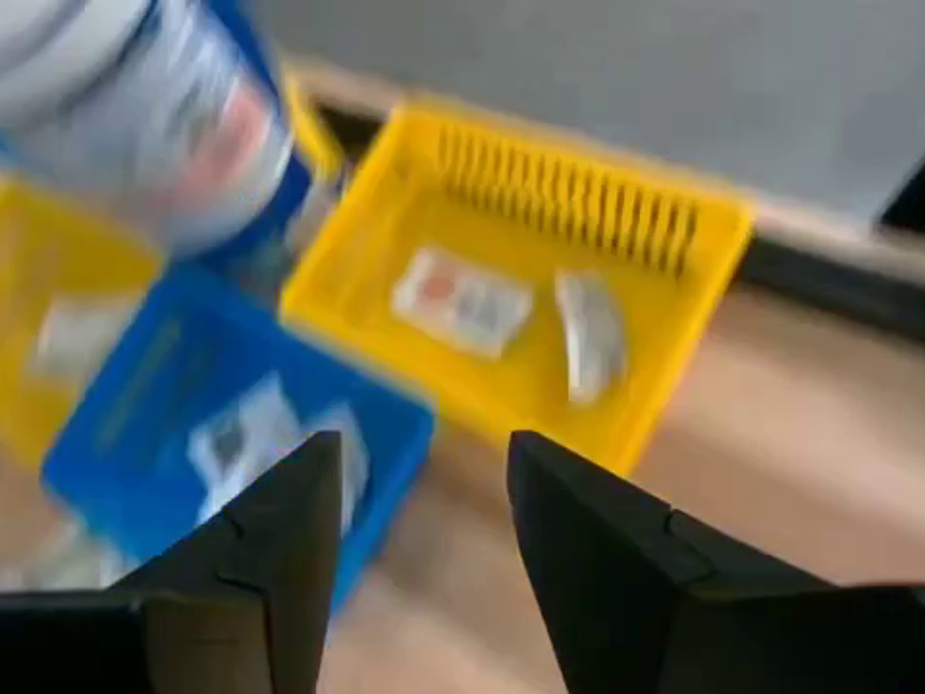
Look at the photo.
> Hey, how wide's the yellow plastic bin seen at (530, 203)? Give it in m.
0.152 m
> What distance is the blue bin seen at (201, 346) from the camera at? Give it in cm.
32.2 cm
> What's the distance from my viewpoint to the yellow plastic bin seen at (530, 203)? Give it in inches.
11.2 in
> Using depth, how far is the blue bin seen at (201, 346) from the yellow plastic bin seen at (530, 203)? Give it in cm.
17.8 cm
